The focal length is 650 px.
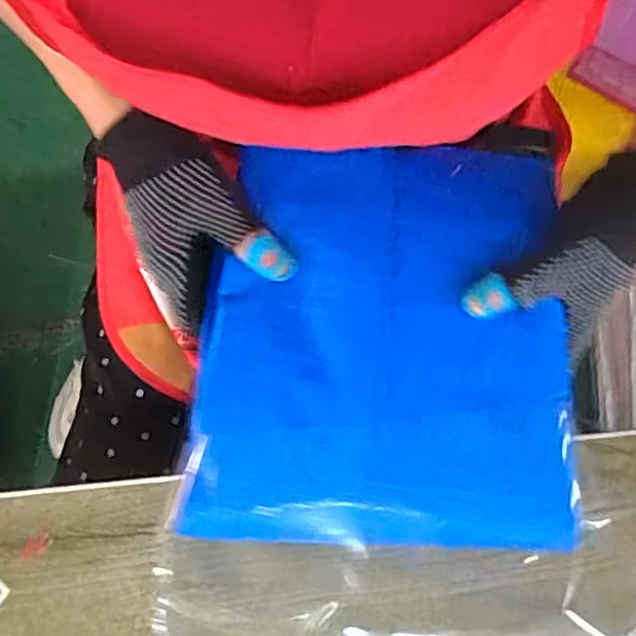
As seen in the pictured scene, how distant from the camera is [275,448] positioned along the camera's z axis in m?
0.33

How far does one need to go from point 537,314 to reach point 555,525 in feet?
0.35

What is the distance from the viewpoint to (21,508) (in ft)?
1.28

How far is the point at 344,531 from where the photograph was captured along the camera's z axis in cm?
32.9

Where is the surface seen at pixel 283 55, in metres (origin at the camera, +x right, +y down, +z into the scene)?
(-0.013, -0.102, 0.253)

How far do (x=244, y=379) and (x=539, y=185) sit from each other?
20.3cm

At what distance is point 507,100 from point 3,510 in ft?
1.19

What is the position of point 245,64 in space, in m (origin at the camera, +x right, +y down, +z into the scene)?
(-0.029, -0.101, 0.258)

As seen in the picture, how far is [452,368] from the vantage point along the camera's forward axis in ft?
1.11

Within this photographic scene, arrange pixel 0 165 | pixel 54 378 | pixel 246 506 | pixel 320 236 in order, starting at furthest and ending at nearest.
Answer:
pixel 0 165
pixel 54 378
pixel 320 236
pixel 246 506

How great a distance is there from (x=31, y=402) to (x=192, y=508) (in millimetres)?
596

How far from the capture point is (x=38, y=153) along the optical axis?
3.200ft

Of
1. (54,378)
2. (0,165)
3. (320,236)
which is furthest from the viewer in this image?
(0,165)

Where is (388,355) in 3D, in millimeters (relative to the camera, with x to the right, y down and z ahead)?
(36, 19, 333)

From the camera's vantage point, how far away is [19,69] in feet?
3.25

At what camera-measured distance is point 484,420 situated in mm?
334

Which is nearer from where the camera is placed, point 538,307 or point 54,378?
point 538,307

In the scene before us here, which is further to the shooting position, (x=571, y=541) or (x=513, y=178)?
(x=513, y=178)

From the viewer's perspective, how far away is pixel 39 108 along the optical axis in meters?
0.98

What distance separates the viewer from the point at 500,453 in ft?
1.09

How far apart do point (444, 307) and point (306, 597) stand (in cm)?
18.8

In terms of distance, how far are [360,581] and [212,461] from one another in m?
0.13
